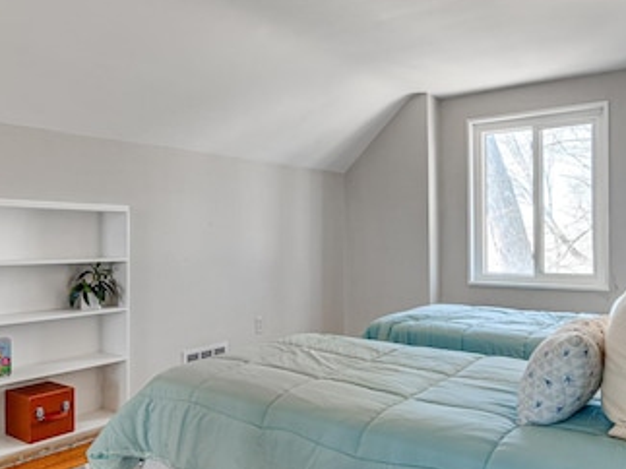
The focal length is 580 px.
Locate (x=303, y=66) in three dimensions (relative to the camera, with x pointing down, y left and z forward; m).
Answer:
(-1.03, 0.07, 3.53)

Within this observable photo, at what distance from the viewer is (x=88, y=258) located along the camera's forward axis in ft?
10.9

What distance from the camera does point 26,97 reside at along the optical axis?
288 cm

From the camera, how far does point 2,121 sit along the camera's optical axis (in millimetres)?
2949

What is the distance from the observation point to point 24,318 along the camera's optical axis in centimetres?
298

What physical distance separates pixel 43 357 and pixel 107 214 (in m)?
0.92

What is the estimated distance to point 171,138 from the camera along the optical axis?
12.4 ft

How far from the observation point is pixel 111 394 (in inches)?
140

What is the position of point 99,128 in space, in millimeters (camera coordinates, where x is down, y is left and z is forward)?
(-632, 1281, 3376)

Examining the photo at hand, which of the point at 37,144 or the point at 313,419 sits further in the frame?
the point at 37,144

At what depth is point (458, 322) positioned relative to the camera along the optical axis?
3.35 metres

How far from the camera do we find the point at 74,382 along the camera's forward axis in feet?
11.3

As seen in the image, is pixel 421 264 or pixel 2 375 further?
pixel 421 264

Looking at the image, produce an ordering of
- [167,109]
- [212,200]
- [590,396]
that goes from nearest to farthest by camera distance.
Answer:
[590,396], [167,109], [212,200]

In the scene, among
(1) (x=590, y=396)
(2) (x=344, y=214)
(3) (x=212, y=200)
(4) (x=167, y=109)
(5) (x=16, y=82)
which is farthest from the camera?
(2) (x=344, y=214)

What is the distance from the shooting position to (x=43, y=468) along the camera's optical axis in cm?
292

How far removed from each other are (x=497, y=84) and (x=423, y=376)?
3.00 meters

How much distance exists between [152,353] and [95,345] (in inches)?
14.7

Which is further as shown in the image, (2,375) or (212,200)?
(212,200)

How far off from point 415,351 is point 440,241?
2522 mm

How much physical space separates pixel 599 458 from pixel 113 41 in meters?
2.55

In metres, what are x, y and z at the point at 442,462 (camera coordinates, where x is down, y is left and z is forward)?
(0.57, -0.32, 1.50)

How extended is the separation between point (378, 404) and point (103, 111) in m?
2.36
